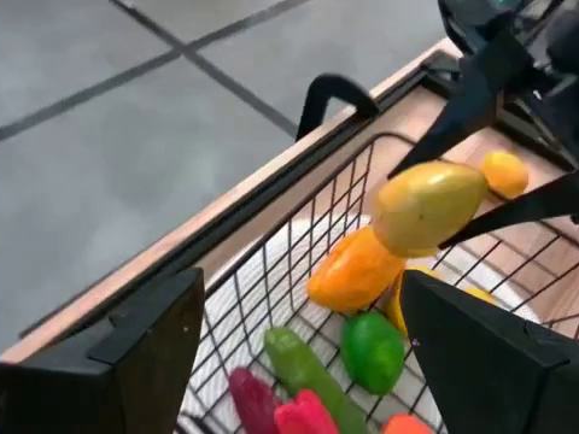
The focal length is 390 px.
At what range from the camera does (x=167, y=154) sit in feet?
5.092

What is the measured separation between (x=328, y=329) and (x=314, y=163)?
20.1 centimetres

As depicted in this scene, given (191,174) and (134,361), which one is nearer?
(134,361)

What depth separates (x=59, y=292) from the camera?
1178 mm

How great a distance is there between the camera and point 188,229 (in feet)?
1.295

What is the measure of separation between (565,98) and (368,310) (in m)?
0.229

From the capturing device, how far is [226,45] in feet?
6.673

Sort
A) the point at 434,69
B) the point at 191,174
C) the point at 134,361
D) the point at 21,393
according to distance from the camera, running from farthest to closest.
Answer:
the point at 191,174 > the point at 434,69 > the point at 134,361 > the point at 21,393

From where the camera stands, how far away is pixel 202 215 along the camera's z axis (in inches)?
16.09

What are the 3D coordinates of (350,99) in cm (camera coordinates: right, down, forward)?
(8.0, -15.7, 52.5)

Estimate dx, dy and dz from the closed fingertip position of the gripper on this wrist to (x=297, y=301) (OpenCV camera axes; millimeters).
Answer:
(1, 62, 266)

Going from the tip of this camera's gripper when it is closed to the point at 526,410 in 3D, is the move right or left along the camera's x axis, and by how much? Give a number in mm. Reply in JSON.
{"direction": "right", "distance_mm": 32}

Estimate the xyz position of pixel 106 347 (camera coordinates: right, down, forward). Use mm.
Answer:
(-30, 21, 62)

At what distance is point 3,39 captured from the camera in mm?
1851

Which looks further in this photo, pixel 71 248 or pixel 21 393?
pixel 71 248

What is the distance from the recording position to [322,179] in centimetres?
47.0

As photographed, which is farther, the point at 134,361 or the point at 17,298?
the point at 17,298

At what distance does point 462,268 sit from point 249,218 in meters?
0.234

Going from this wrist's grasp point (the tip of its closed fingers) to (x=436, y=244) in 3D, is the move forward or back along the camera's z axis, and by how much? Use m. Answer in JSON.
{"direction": "forward", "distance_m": 0.123}

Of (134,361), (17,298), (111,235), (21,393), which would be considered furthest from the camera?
(111,235)

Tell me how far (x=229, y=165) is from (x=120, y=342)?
153.1 centimetres

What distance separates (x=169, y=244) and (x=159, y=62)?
70.24 inches

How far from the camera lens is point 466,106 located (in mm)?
222

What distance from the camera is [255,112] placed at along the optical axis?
69.48 inches

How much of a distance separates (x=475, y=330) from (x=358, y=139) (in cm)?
46.3

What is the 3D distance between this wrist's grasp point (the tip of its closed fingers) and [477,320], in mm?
45

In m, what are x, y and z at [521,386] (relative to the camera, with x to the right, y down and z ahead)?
(0.038, 0.028, 0.064)
